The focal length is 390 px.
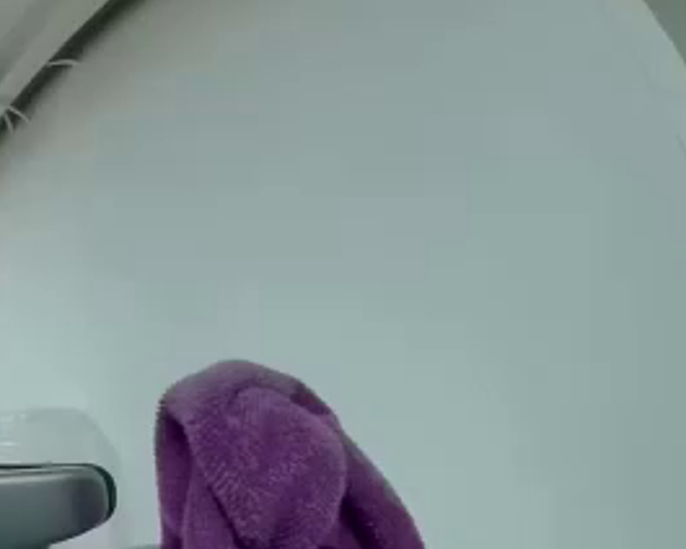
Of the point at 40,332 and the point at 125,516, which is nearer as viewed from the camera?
the point at 125,516

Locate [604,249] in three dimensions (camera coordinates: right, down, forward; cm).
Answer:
(47.7, -5.9, 68.8)

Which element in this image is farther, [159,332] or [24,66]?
[24,66]

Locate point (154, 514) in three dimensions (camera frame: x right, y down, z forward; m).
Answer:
(-0.521, 0.672, 0.882)

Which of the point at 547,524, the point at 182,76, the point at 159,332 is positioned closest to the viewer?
the point at 547,524

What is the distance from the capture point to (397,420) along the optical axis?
747 millimetres

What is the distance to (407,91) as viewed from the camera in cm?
88.9

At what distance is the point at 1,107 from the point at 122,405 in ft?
5.60

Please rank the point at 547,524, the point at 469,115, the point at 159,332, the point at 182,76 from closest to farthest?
the point at 547,524, the point at 469,115, the point at 159,332, the point at 182,76

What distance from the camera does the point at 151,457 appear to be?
0.93 m

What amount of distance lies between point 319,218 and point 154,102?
0.80 metres

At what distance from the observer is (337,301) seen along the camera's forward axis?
0.84 metres

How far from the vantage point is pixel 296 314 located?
870 millimetres

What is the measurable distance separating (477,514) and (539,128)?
2.466ft

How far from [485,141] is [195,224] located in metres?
0.74

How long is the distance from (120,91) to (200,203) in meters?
0.72

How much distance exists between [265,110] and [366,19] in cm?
34.9

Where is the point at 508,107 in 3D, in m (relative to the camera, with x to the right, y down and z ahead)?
(0.344, -0.347, 0.802)

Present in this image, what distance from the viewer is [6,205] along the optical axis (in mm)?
1554

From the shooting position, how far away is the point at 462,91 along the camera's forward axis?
844mm

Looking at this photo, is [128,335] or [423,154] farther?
[128,335]

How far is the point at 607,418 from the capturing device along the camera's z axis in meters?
0.62

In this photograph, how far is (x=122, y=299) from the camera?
42.80 inches
